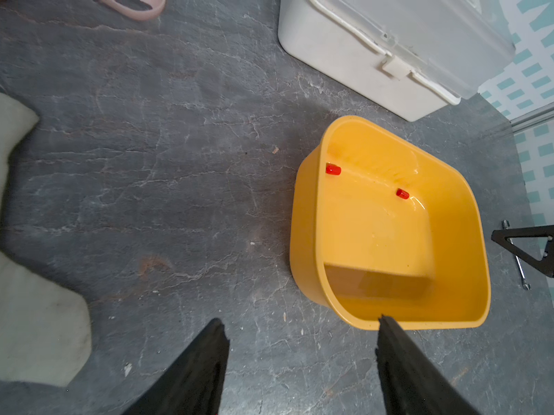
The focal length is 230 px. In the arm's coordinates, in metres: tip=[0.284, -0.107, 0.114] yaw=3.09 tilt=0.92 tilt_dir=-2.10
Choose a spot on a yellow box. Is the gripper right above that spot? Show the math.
Yellow box: at (388, 254)
Where the gripper would land: (229, 309)
Error right in the image ≈ 0.185 m
Error up in the image ≈ 0.049 m
Image right, in the arm's axes = (cos(yaw), sin(yaw)) = (cos(3.09), sin(3.09)) = (-0.999, 0.052)
Image up, in the arm's axes = (-sin(yaw), cos(yaw)) = (-0.052, -0.999)
Move = error right × image right + error up × image up = 0.185 × (-0.999, 0.052) + 0.049 × (-0.052, -0.999) = (-0.187, -0.039) m
Target = tip + move = (0.284, -0.107) + (-0.187, -0.039) = (0.097, -0.146) m
Length of the move = √((-0.187)² + (-0.039)²) = 0.191 m
Lined up (within 0.02 m)? 0.191 ≥ 0.02, so no
